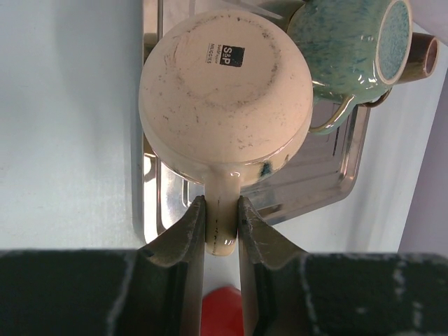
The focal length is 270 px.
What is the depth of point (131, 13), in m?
0.175
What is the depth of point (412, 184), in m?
0.660
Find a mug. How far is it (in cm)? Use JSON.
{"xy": [226, 92], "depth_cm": 11.8}
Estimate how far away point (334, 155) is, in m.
0.383
